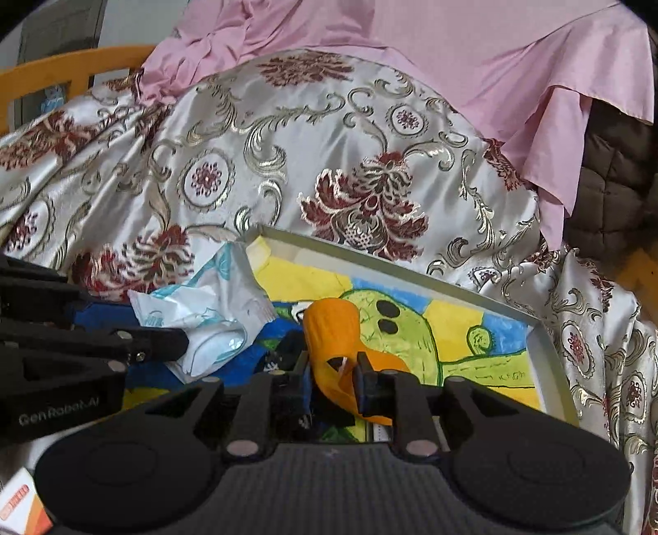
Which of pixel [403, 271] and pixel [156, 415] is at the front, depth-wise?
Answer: pixel [156, 415]
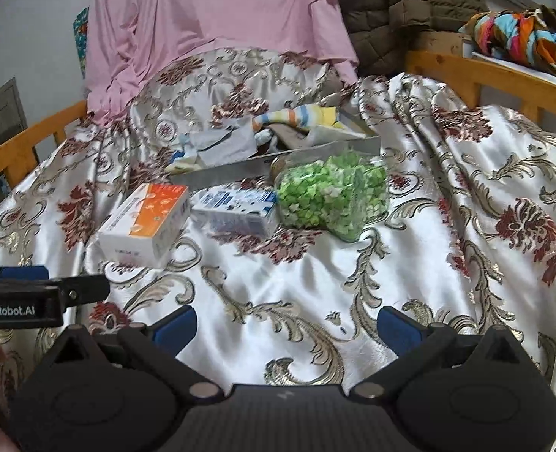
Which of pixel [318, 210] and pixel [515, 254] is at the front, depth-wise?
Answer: pixel [515, 254]
